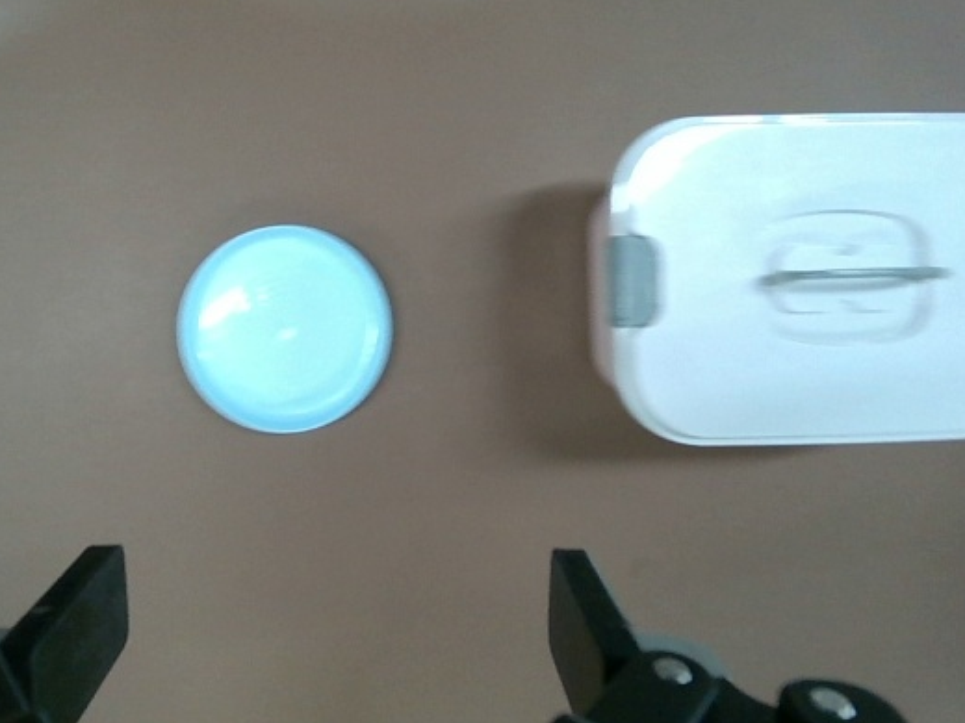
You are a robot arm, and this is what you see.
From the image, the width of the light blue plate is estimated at 19 cm.
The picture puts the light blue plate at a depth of 66 cm.
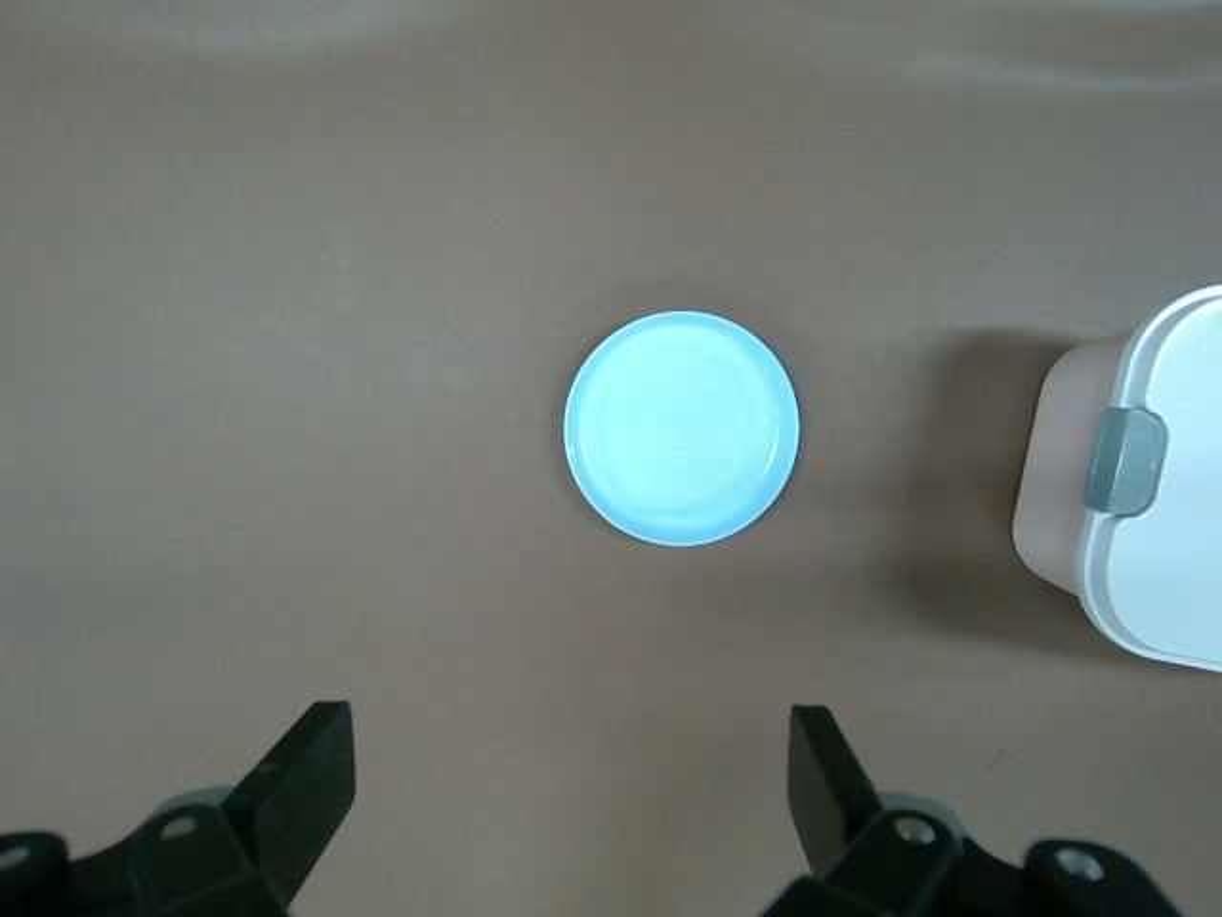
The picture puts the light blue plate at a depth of 60 cm.
